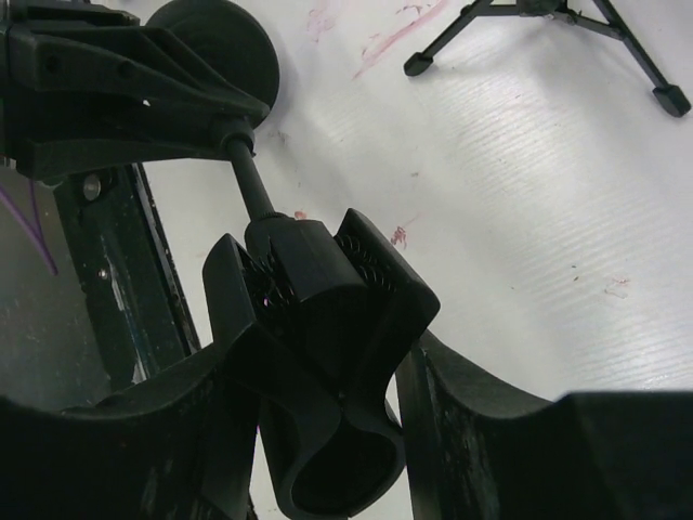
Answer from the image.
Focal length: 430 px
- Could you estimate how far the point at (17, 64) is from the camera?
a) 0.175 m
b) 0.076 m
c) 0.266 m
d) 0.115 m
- a
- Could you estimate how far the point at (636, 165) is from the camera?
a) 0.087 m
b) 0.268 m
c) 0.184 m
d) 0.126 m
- b
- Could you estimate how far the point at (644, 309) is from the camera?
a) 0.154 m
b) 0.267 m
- b
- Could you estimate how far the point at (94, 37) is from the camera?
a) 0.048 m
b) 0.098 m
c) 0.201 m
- c
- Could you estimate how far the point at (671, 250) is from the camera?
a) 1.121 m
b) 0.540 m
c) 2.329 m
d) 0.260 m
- d
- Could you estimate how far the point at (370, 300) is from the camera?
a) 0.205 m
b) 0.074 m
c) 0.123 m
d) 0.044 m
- c
